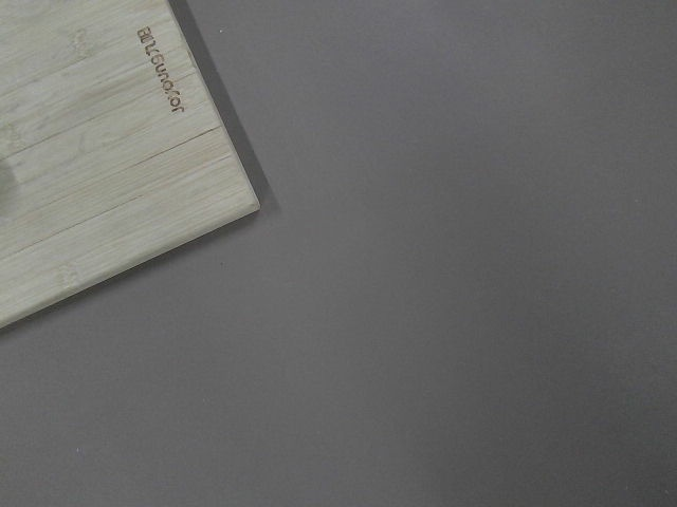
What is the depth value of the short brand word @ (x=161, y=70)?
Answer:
Approximately 362 mm.
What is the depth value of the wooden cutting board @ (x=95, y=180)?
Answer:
Approximately 357 mm.
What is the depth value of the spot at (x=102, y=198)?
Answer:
Approximately 356 mm.
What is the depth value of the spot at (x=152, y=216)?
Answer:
Approximately 355 mm.
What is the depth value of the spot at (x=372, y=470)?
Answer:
Approximately 355 mm.
